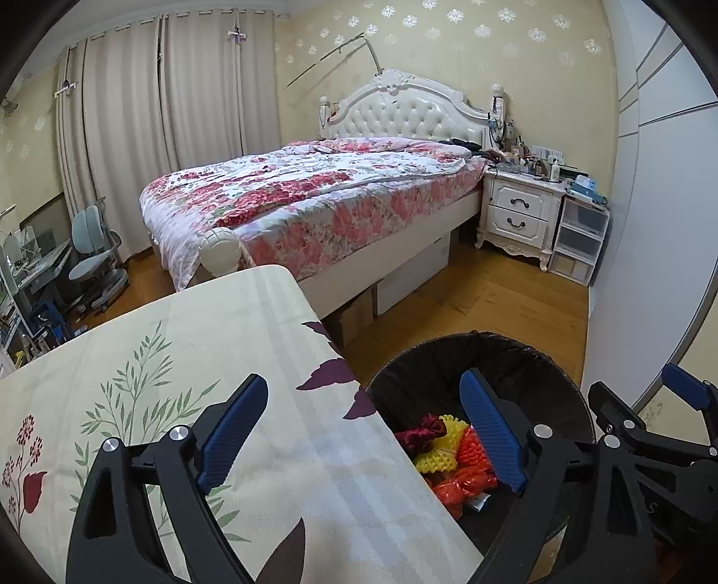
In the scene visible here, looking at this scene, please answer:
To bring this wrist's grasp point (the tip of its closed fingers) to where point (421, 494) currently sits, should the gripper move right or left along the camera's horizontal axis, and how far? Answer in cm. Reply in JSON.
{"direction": "right", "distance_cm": 3.8}

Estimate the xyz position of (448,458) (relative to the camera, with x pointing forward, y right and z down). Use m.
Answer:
(0.260, 0.097, 0.173)

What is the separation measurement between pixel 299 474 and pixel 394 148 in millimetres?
1799

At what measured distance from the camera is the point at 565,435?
0.752 ft

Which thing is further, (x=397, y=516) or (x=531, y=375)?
(x=531, y=375)

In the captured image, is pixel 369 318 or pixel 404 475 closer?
pixel 404 475

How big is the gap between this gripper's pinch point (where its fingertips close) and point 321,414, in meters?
0.080

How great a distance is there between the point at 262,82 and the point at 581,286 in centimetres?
362.7

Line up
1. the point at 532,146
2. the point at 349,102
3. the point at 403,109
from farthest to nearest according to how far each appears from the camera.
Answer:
the point at 349,102 → the point at 403,109 → the point at 532,146

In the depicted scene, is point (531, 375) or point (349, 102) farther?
point (349, 102)

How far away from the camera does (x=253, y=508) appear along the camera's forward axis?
0.126m

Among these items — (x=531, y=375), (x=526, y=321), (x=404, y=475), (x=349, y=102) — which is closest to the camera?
(x=404, y=475)

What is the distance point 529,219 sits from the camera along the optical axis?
1.426m

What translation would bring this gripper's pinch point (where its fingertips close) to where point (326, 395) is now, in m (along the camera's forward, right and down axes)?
(0.072, -0.026, 0.037)

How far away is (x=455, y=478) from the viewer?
0.237 meters

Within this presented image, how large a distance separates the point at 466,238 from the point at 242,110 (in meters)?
2.674

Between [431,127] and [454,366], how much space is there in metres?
2.166

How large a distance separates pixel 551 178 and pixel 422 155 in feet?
2.941

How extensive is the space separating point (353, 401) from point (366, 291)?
90.0cm

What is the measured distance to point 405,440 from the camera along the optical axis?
26.7 cm

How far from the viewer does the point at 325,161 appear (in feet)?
3.947

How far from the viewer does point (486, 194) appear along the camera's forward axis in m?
1.548

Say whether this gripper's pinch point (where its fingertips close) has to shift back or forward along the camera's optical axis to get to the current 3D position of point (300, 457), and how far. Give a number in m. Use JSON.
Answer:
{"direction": "forward", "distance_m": 0.028}

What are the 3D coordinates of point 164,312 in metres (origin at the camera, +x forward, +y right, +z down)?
(0.292, -0.255, 0.014)

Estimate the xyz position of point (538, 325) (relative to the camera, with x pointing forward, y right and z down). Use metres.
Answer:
(1.138, 0.862, 0.114)

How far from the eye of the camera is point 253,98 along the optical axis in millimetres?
2292

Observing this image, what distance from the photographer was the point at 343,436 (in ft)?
0.571
